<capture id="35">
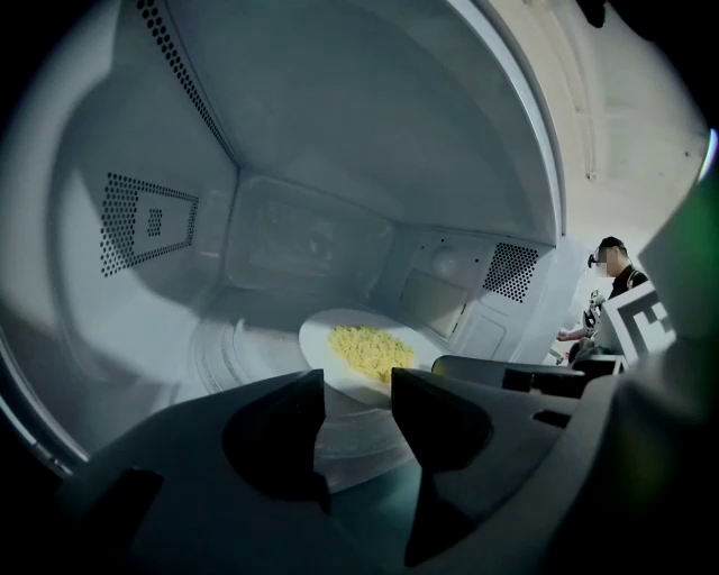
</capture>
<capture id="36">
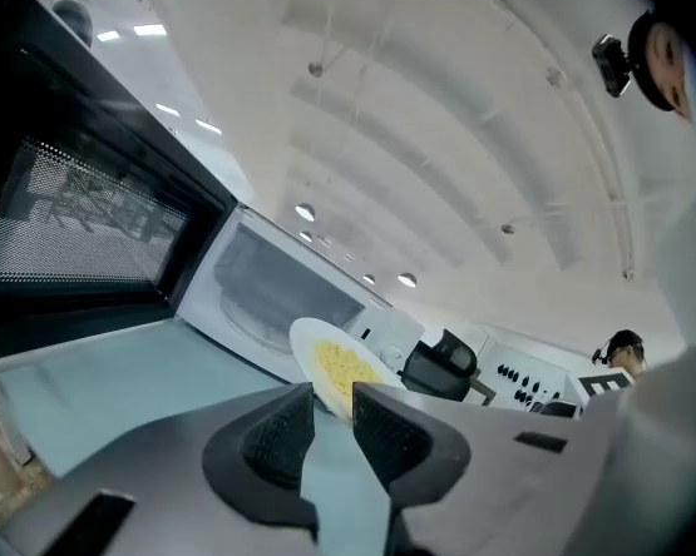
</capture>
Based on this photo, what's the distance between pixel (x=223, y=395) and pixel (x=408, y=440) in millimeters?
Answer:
273 mm
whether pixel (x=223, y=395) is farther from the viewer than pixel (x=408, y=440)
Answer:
yes
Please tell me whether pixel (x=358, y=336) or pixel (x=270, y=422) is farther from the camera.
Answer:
pixel (x=358, y=336)
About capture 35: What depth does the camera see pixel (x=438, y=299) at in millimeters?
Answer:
225 mm
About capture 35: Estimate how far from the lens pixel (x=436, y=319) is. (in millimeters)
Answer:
224 mm
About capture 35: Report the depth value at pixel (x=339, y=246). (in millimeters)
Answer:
299 mm
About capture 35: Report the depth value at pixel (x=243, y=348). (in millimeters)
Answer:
122 mm
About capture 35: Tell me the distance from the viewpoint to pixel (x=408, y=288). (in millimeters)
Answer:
280 mm
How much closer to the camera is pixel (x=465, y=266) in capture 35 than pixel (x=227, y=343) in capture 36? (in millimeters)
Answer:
109 mm
